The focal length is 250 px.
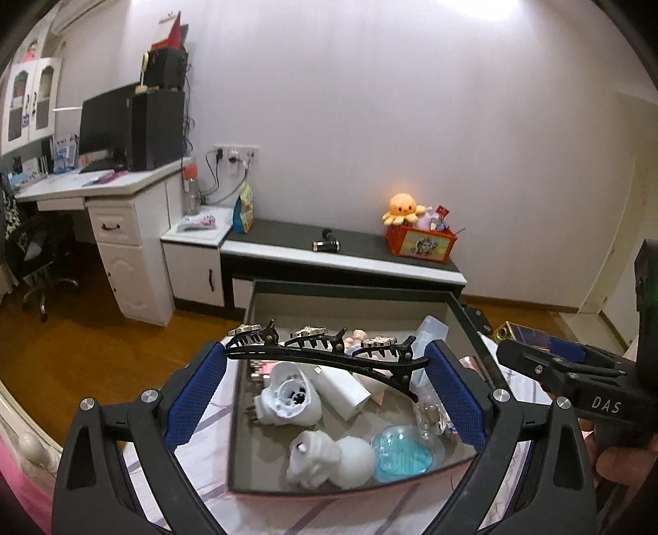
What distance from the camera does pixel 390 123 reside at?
1.068 meters

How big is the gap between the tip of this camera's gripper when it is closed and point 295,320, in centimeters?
19.8

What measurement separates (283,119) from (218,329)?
1.088 m

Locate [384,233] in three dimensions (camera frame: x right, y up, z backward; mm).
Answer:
(350, 211, -1400)

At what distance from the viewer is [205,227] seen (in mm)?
1077

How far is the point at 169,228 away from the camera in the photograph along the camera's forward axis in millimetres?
1047

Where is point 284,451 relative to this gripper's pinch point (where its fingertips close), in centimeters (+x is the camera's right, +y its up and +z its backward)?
(-3.4, -12.7, -5.4)

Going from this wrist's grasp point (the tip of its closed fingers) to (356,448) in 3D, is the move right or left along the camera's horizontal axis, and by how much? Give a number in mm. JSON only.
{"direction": "right", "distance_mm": 27}

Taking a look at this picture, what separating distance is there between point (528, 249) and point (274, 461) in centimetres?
204.2

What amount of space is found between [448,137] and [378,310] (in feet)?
3.985

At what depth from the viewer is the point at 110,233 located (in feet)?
2.545

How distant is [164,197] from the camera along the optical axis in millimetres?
954

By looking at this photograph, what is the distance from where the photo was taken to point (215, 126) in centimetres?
106.1

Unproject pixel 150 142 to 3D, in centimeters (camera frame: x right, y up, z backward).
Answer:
(-73.9, 55.2, -79.8)

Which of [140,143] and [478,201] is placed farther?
[478,201]

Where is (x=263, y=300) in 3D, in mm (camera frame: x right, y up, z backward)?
(-74, -36, -309)

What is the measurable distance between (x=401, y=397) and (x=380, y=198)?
3.883 feet

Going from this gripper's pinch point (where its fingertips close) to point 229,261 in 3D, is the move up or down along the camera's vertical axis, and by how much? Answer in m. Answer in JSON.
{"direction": "up", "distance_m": 0.076}

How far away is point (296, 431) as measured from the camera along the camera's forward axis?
0.667 ft

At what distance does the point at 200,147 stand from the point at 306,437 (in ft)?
4.557

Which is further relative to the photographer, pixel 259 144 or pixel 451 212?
pixel 451 212

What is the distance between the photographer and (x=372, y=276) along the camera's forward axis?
1090 mm

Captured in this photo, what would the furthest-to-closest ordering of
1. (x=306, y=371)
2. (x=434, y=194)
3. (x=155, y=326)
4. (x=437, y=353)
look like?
(x=434, y=194) → (x=155, y=326) → (x=306, y=371) → (x=437, y=353)

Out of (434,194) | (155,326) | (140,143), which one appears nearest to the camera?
(140,143)

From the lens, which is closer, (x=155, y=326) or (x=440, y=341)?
(x=440, y=341)

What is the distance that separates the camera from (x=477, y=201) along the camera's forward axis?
127.0 cm

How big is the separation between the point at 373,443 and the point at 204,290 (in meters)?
1.148
